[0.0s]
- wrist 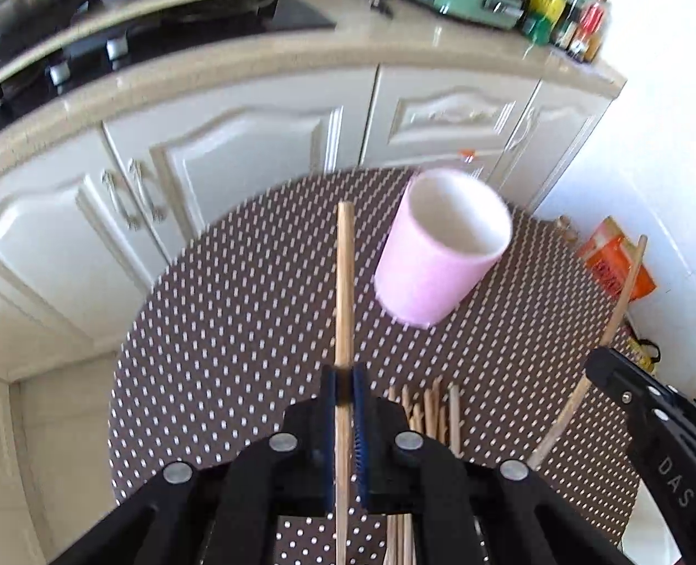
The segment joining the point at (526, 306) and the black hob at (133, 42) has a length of 66.7 cm.
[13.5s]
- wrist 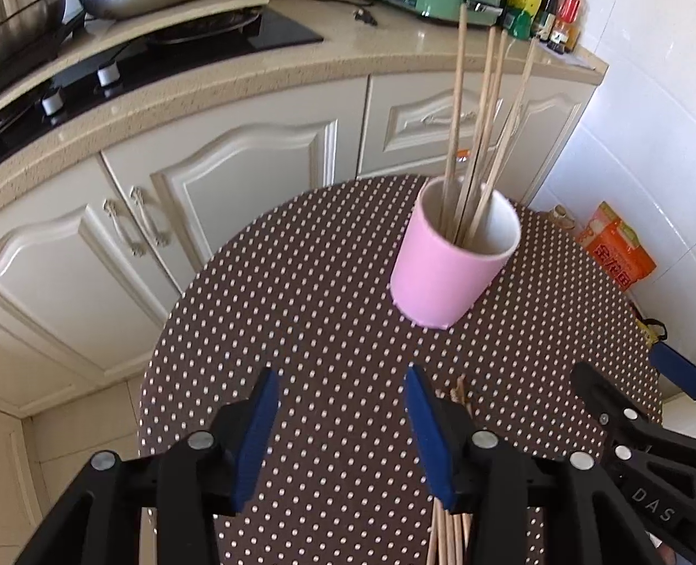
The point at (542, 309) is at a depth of 31.7 cm.
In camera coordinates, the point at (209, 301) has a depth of 29.0 cm.
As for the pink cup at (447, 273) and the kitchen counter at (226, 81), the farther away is the kitchen counter.
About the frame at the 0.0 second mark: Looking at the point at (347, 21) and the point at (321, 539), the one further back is the point at (347, 21).
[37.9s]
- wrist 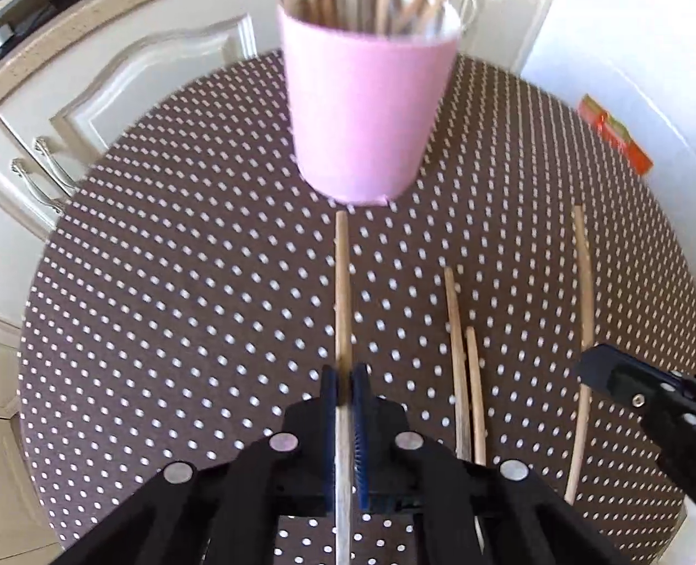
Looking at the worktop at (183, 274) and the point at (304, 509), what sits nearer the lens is the point at (304, 509).
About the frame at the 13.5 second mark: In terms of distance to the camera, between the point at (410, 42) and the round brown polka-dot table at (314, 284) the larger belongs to the point at (410, 42).
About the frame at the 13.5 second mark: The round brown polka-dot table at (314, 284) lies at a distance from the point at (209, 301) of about 9.9 cm.
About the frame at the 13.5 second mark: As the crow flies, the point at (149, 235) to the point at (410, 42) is 54.5 cm.
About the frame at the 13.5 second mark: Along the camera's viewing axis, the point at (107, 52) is 32.6 cm out.
